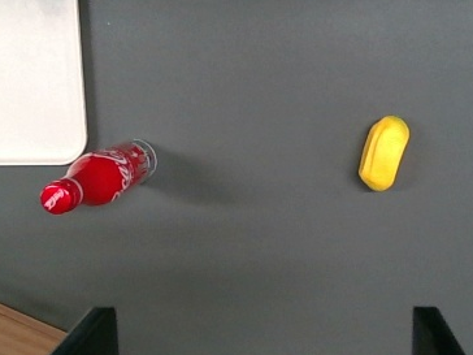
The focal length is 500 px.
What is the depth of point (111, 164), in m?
0.486
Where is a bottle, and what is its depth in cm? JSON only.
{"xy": [100, 176], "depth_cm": 46.8}
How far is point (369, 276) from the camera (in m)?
0.604
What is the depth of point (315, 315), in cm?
61.3
